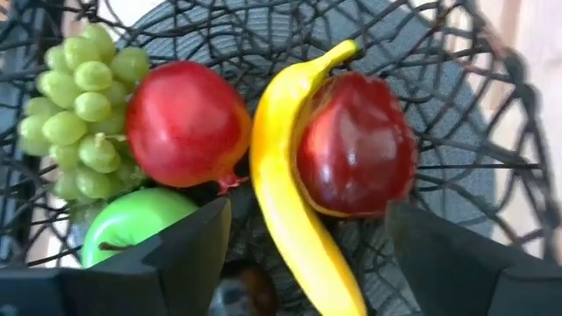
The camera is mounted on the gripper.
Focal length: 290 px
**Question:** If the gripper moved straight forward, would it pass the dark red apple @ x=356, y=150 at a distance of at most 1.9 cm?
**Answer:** nope

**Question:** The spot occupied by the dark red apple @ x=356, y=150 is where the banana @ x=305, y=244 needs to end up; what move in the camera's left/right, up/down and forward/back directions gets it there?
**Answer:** right 2.5 cm, up 5.9 cm, back 2.9 cm

